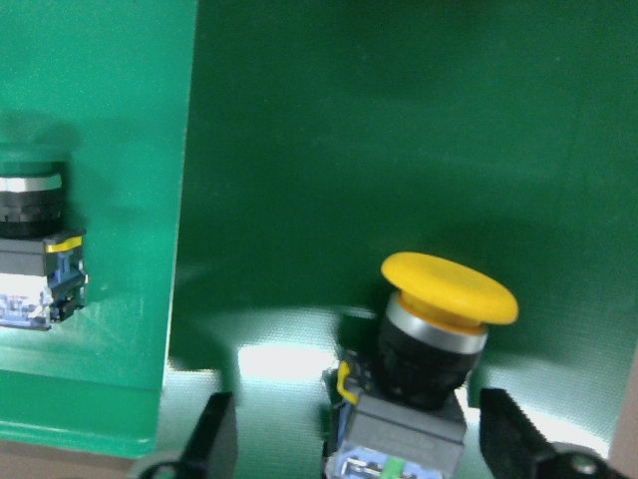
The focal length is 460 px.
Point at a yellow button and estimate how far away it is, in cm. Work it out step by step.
Location: (442, 289)
Endpoints: (384, 275), (518, 312)
Size in pixels = sqrt((518 - 384)^2 + (312 - 275)^2) = 139 px
Physical size ≈ 3.8 cm
Distance = focal length * physical size / size in pixels = 460 * 3.8 / 139 = 12.6 cm
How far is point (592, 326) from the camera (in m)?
0.142
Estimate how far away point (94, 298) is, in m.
0.226
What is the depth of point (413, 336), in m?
0.127
